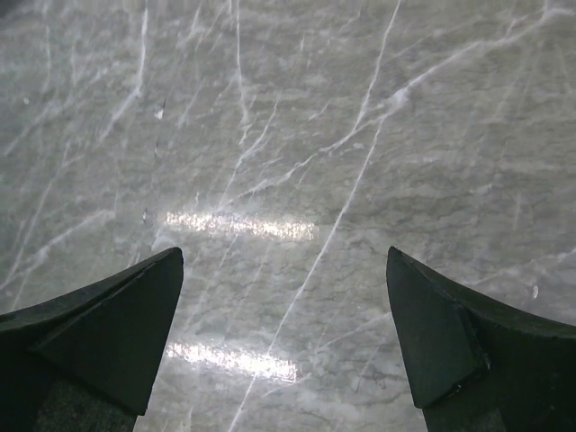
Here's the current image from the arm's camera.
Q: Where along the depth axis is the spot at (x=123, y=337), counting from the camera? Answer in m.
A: 0.100 m
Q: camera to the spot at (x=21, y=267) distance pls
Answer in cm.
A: 36.4 cm
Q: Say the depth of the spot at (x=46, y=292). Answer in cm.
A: 35.2 cm
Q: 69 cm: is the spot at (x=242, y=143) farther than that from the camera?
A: No
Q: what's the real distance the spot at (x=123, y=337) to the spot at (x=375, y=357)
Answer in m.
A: 0.222 m
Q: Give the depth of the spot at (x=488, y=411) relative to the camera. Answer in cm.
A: 7.2 cm
